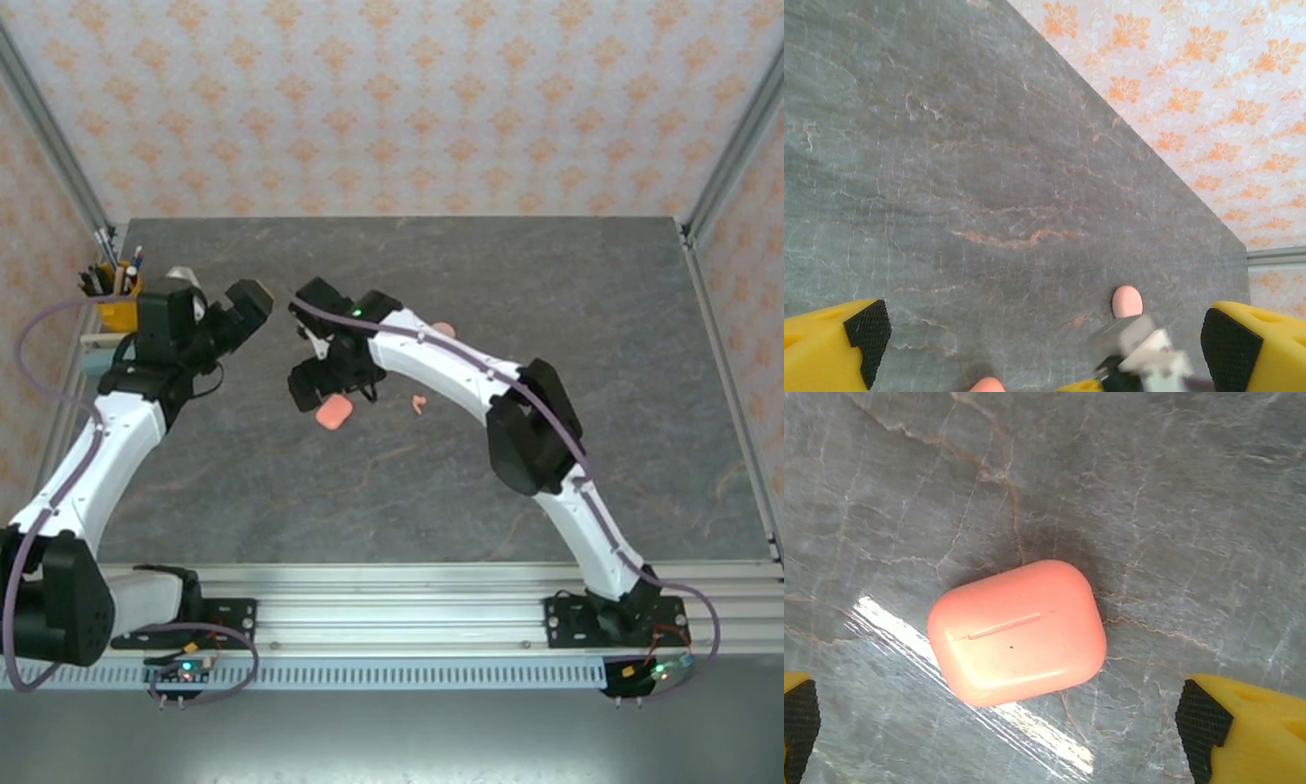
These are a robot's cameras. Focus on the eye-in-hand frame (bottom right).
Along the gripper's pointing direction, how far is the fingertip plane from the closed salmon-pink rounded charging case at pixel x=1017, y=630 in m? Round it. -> 0.04 m
